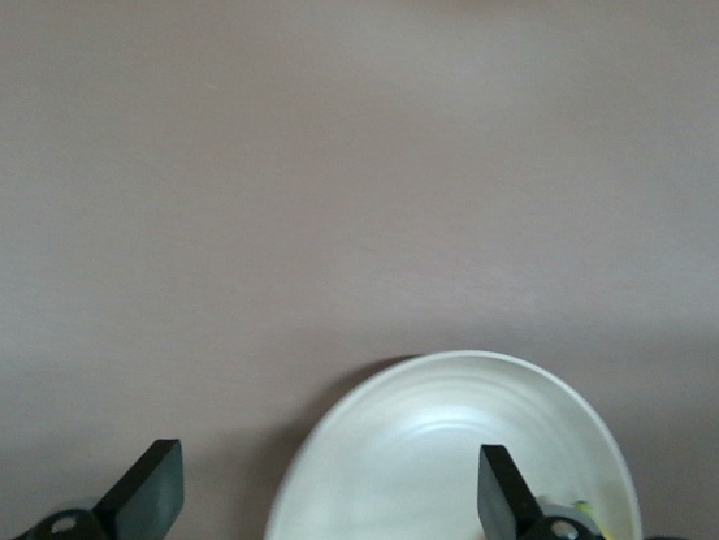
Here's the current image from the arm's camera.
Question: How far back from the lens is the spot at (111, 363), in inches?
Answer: I'd say 9.2 in.

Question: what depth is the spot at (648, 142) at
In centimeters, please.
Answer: Looks like 33.6 cm.

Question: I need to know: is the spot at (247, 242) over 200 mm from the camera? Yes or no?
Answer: Yes

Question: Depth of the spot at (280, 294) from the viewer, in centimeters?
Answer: 25.8 cm, roughly.

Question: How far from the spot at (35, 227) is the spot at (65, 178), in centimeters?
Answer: Around 2.6 cm, point to point.

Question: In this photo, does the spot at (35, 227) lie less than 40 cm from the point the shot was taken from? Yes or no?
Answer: Yes

